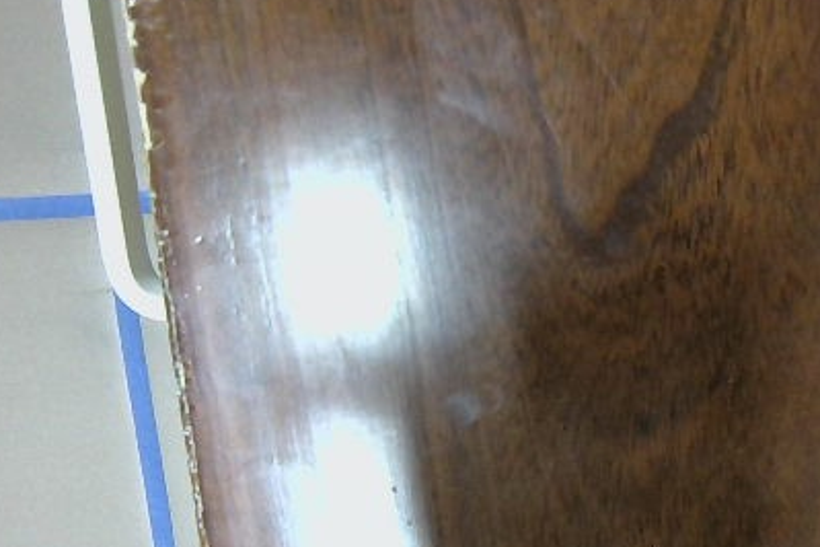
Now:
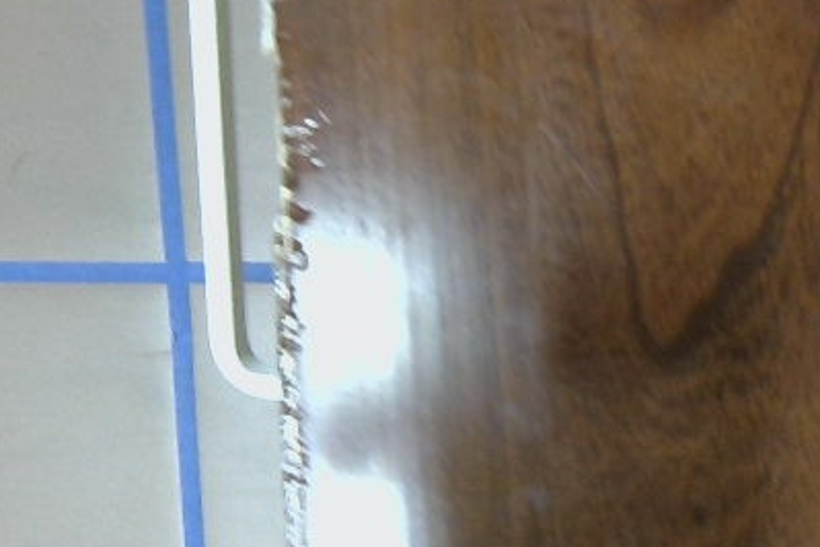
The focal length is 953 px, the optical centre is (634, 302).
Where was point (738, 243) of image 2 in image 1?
[672, 107]
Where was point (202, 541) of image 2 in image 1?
[164, 486]
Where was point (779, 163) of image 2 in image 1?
[715, 8]
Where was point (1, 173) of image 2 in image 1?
out of view
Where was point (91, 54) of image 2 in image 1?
out of view
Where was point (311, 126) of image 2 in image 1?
out of view
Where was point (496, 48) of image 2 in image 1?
out of view
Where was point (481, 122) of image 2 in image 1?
out of view
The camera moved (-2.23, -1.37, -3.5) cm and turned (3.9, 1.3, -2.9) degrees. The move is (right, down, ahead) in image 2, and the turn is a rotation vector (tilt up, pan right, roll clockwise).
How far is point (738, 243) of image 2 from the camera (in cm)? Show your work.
Match in image 1: (672, 107)
Lens distortion: small
With the camera's turn undone = (672, 107) rotated by (-3.9, -1.3, 2.9) degrees = (658, 175)
Shift in x = 658 - 738 = -80 px
Pixels from centre = 658 - 634 = 24 px
Depth = (focal length · move right - pixels from centre · move ahead) / shift = (953 · (-2.23) - 24 · (-3.5)) / (-80) = (-2125.19 - (-84)) / (-80) = -2041.19 / (-80) = 25.5 cm
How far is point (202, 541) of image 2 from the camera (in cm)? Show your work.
Match in image 1: (164, 486)
Lens distortion: small
With the camera's turn undone = (164, 486) rotated by (-3.9, -1.3, 2.9) degrees = (119, 531)
Shift in x = 119 - 202 = -83 px
Pixels from centre = 119 - 634 = -515 px
Depth = (focal length · move right - pixels from centre · move ahead) / shift = (953 · (-2.23) - (-515) · (-3.5)) / (-83) = (-2125.19 - 1802.5) / (-83) = -3927.69 / (-83) = 47.3 cm
